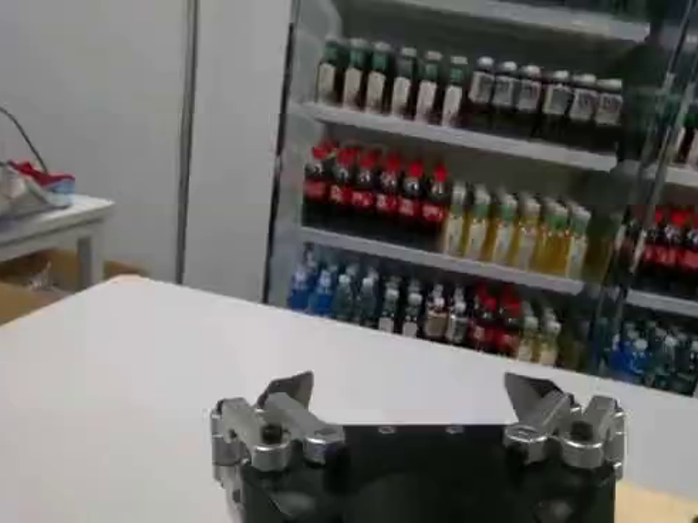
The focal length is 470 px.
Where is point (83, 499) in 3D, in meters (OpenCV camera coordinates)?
(-0.188, 0.169, 0.343)

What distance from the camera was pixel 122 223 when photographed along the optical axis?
221.9cm

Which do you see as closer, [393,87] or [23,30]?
[393,87]

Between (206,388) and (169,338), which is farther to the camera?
(169,338)

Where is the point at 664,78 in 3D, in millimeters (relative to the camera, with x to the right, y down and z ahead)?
(757, -439, 1070)

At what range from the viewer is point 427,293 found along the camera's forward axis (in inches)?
59.87

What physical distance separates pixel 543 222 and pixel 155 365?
1.160 meters

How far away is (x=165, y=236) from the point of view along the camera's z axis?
219.3cm

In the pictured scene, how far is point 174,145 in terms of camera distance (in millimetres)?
2075

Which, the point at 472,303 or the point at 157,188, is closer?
the point at 472,303

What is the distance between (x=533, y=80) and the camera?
4.170 ft

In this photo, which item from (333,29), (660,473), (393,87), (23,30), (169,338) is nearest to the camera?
(660,473)

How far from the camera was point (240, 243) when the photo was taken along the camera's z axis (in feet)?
7.000

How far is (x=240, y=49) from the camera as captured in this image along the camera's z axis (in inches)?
75.63

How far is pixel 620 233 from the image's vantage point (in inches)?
46.36

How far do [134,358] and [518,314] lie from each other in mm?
1145

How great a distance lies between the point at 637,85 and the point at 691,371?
833mm

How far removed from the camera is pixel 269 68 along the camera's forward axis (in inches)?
75.59

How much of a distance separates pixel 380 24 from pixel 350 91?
14.53 inches

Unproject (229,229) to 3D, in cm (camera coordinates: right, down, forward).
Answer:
(-52.4, -14.1, 212.4)

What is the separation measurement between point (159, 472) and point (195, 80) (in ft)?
6.273

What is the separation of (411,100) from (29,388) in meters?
1.162

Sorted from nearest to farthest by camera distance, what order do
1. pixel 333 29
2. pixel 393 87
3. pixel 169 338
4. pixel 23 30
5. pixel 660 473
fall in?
1. pixel 660 473
2. pixel 169 338
3. pixel 393 87
4. pixel 333 29
5. pixel 23 30
